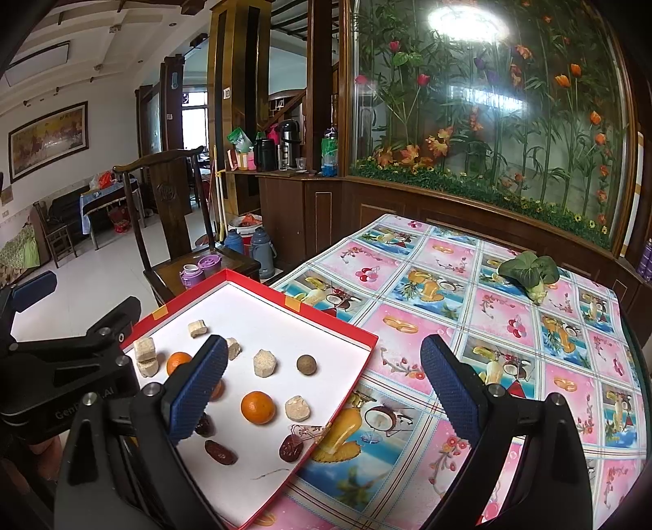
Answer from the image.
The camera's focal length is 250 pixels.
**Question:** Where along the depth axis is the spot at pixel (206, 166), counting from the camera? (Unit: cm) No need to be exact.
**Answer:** 345 cm.

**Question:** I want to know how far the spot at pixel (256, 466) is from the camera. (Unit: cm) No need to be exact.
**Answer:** 17 cm.

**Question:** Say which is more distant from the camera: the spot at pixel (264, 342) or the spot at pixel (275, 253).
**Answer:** The spot at pixel (275, 253).

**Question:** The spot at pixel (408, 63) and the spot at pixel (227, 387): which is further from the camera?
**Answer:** The spot at pixel (408, 63).

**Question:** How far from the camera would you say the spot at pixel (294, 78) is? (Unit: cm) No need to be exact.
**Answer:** 373 cm.

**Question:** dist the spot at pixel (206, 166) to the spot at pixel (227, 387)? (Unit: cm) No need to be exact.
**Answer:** 406 cm.

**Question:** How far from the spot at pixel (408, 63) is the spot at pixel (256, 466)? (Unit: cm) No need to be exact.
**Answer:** 166 cm.

